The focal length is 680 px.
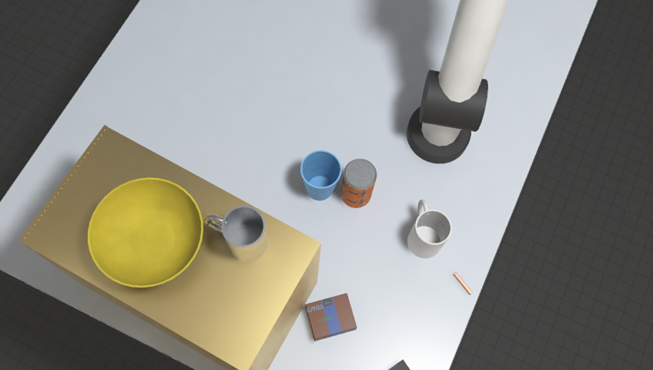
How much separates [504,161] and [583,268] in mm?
988

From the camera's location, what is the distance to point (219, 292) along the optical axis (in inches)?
42.15

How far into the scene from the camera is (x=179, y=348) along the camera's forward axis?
52.52 inches

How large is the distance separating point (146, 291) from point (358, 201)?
50.0 cm

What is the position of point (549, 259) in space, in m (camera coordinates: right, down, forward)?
(0.752, 0.251, 2.304)

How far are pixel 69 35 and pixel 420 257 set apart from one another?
1757 millimetres

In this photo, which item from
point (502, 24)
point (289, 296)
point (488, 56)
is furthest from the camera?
point (502, 24)

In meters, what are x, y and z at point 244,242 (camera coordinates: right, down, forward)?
(-0.132, 0.092, 1.096)

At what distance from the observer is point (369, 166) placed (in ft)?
4.425

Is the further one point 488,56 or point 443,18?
point 443,18

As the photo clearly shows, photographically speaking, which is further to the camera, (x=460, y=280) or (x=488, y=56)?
(x=460, y=280)

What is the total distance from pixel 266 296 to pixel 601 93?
190.6cm

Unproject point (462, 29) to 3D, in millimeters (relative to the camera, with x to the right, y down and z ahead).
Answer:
(238, -271, 1193)

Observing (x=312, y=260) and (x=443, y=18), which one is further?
(x=443, y=18)

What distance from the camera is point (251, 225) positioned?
1106mm

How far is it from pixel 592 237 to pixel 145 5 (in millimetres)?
1639

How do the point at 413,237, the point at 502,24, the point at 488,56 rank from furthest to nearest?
the point at 502,24
the point at 413,237
the point at 488,56

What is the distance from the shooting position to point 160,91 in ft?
5.008

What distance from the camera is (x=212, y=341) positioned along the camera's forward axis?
3.427 feet

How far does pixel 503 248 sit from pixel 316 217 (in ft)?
3.548

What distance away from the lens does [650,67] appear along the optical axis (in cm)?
257.8

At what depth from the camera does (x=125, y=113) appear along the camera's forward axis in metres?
1.504

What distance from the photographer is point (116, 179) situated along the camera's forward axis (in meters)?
1.129
